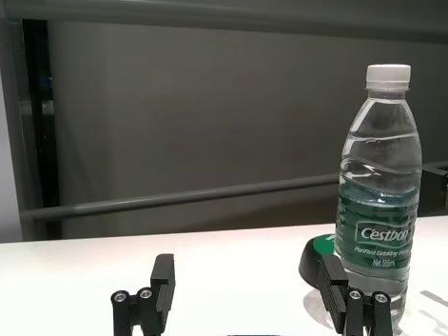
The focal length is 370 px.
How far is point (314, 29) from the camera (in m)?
0.743
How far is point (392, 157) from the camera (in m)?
0.277
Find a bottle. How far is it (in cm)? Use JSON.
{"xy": [379, 176], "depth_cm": 28.1}
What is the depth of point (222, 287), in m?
0.387
